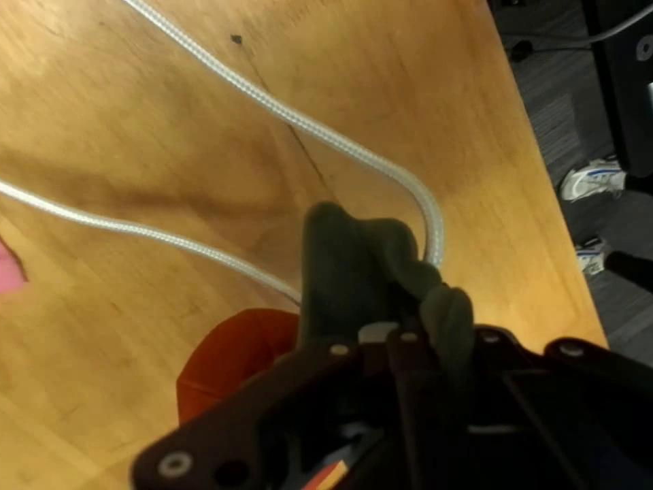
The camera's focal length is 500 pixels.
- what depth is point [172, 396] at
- 33.2 cm
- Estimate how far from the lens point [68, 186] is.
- 26.9 cm
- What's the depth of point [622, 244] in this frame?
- 178.2 cm
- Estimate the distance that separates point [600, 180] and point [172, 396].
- 161.0 cm
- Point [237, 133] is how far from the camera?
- 28.7 cm
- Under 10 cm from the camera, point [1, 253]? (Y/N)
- N
